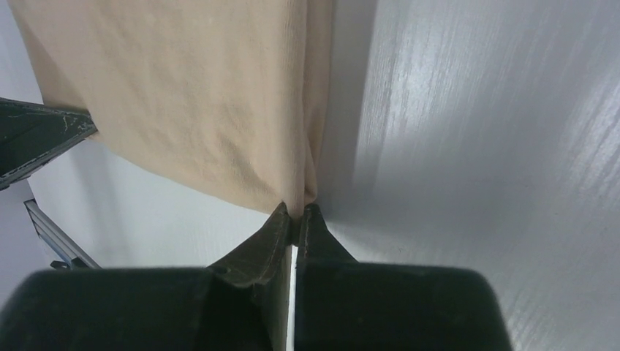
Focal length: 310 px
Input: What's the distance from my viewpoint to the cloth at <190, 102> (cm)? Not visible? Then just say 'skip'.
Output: The cloth at <190, 102> sits about 16.6 cm away.
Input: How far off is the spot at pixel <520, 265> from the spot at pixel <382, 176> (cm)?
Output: Looks like 5.4 cm.
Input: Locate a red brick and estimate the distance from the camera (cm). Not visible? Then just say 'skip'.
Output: skip
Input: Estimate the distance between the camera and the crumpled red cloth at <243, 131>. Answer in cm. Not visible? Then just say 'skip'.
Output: skip
